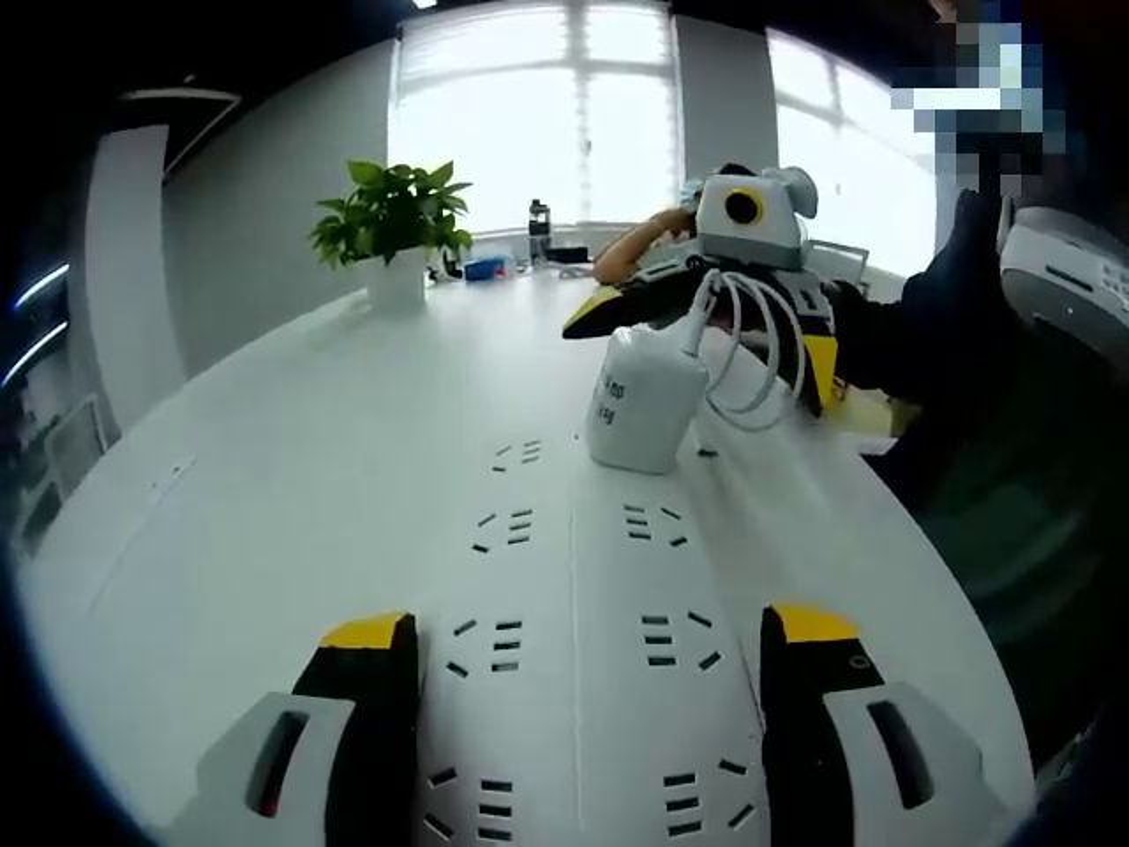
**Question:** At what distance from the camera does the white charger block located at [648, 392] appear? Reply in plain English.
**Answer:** Seen from the camera, the white charger block located at [648, 392] lies at a depth of 13.4 centimetres.

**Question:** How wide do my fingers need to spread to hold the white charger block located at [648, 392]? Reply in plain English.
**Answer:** The real width of the white charger block located at [648, 392] is roughly 3.8 centimetres.

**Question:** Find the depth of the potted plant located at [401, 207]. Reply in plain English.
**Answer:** The range from the camera to the potted plant located at [401, 207] is 58.8 centimetres.

